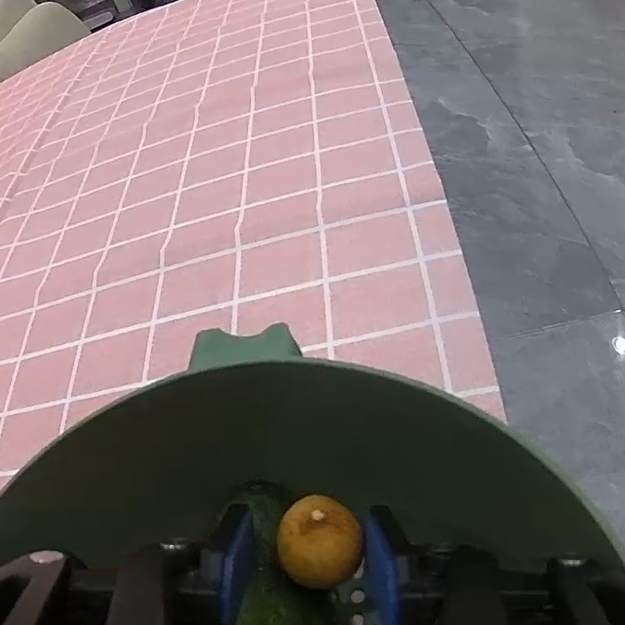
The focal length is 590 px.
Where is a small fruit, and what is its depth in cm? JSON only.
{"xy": [317, 541], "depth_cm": 13.9}
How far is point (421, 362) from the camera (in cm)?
24.5
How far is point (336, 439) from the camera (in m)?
0.165
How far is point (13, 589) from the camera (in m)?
0.082
